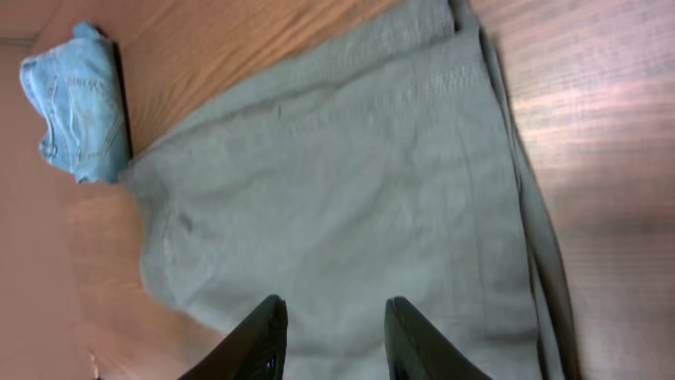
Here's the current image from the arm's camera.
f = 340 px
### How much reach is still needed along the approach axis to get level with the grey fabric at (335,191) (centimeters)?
20.1

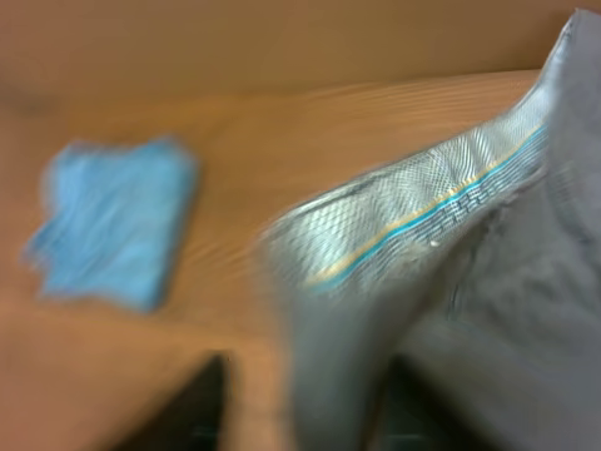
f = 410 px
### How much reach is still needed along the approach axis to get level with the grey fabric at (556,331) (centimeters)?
24.6

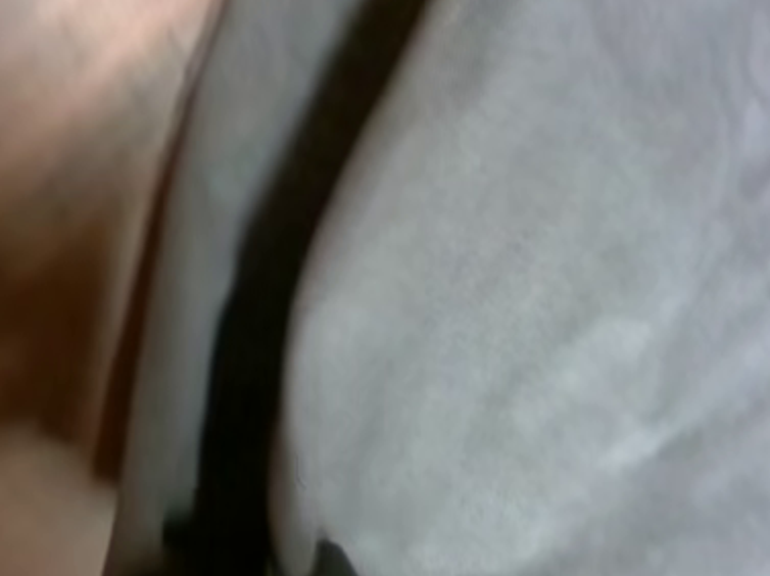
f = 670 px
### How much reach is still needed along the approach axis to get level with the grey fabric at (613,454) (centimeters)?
5.7

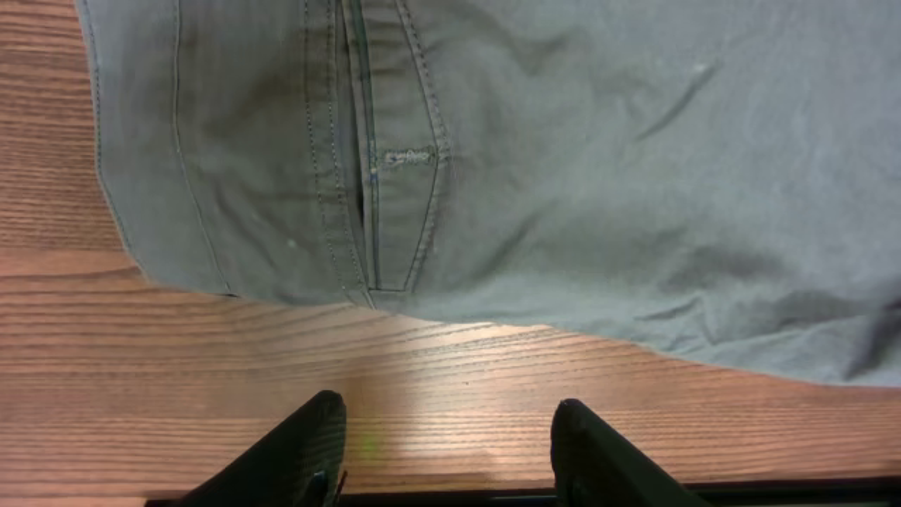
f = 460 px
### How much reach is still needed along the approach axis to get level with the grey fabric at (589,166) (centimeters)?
14.1

